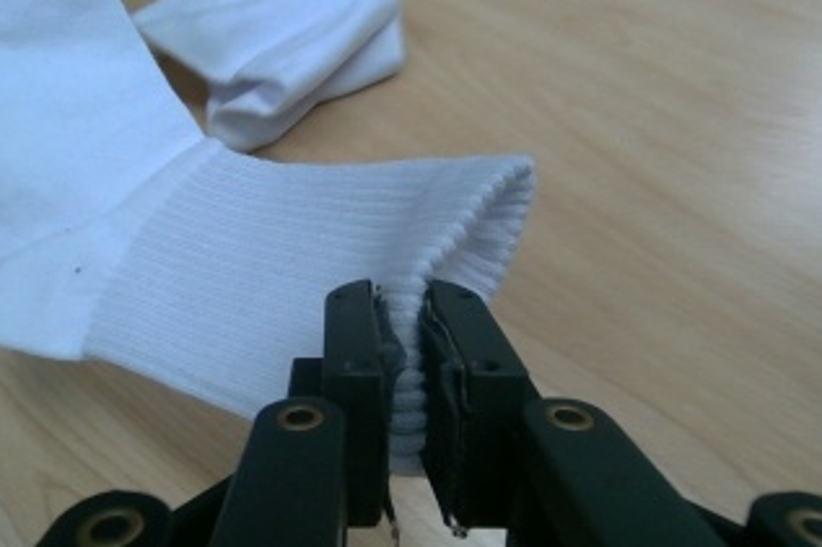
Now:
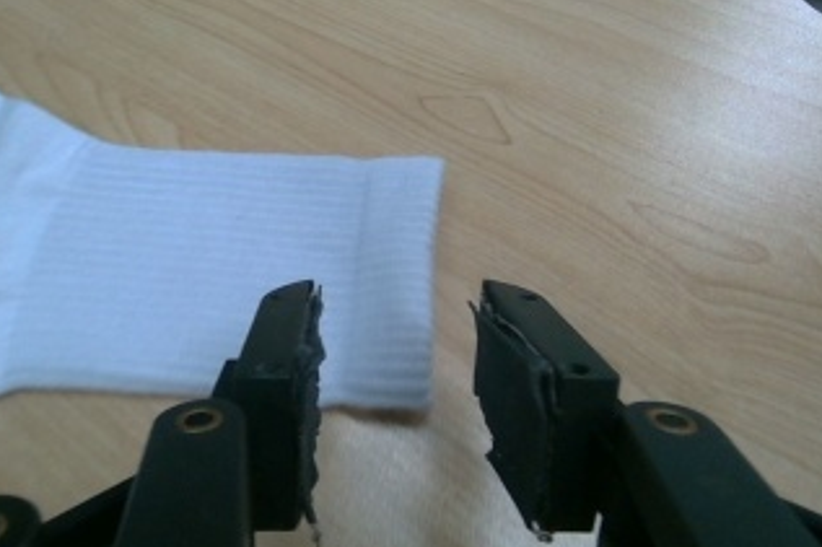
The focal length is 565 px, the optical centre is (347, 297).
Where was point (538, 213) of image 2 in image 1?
[645, 83]
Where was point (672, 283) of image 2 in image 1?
[734, 124]
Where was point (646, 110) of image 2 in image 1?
[725, 29]
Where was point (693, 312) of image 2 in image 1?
[747, 139]
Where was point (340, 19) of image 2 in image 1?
out of view
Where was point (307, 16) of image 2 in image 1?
out of view
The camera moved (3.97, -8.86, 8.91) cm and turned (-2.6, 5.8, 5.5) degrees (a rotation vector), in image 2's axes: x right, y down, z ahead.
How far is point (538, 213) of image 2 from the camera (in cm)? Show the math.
Match in image 1: (645, 83)
Lens distortion: small
Corrected for the turn = (645, 83) rotated by (2.6, -5.8, -5.5) degrees = (558, 39)
Shift in y = 39 − 213 = -174 px
Pixels from centre = 39 − 297 = -258 px
Depth = (focal length × move down − pixels from centre × move ahead) ÷ shift = (565 × (-8.86) − (-258) × 8.91) ÷ (-174) = (-5005.9 − (-2298.78)) ÷ (-174) = -2707.12 ÷ (-174) = 15.6 cm
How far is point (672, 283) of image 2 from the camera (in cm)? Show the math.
Match in image 1: (734, 124)
Lens distortion: small
Corrected for the turn = (734, 124) rotated by (2.6, -5.8, -5.5) degrees = (642, 75)
Shift in y = 75 − 283 = -208 px
Pixels from centre = 75 − 297 = -222 px
Depth = (focal length × move down − pixels from centre × move ahead) ÷ shift = (565 × (-8.86) − (-222) × 8.91) ÷ (-208) = (-5005.9 − (-1978.02)) ÷ (-208) = -3027.88 ÷ (-208) = 14.6 cm
